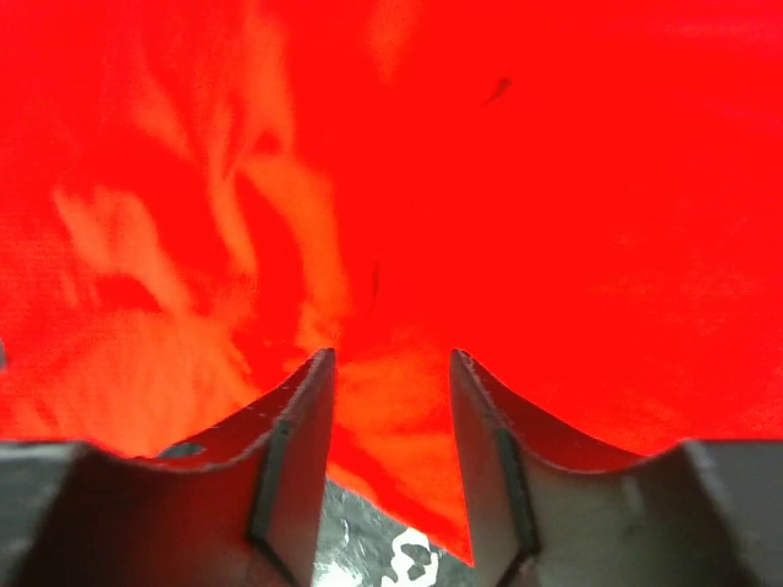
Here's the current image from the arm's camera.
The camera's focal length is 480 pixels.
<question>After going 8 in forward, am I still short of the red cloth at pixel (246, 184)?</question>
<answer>no</answer>
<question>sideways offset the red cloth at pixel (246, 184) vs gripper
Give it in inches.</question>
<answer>left by 2.6 in</answer>
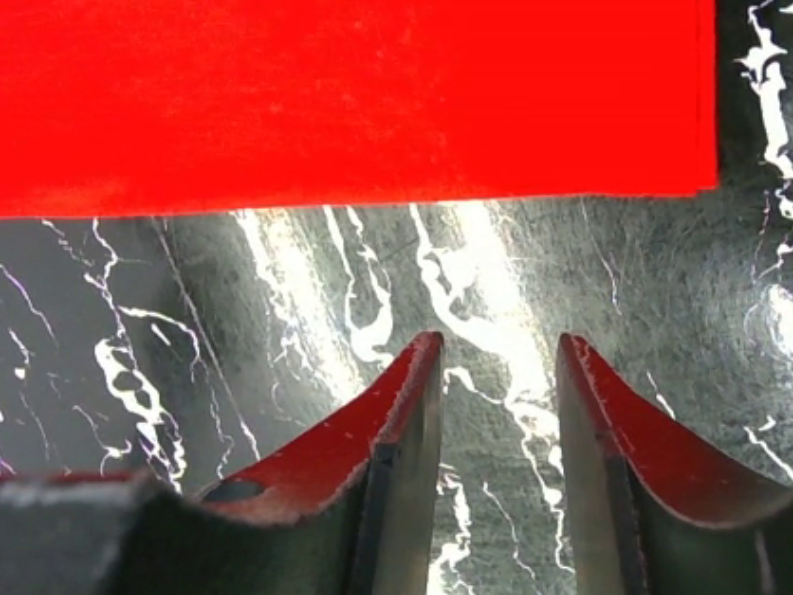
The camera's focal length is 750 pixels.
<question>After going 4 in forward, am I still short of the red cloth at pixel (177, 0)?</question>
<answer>yes</answer>
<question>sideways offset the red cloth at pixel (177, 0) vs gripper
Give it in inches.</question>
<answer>left by 4.4 in</answer>
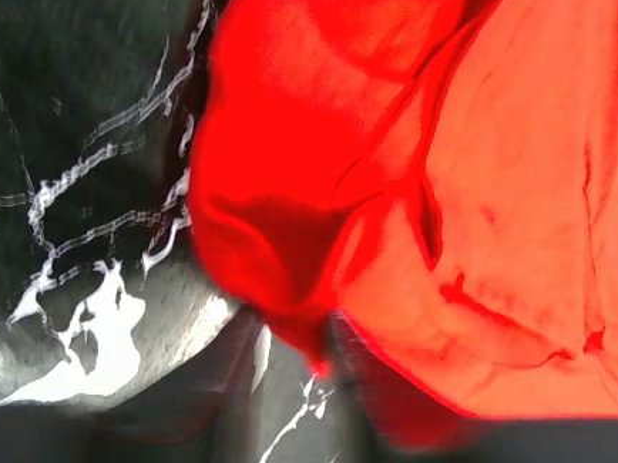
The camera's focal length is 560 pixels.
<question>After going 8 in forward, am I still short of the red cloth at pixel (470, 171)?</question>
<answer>no</answer>
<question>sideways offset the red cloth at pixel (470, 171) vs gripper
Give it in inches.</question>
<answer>right by 2.6 in</answer>
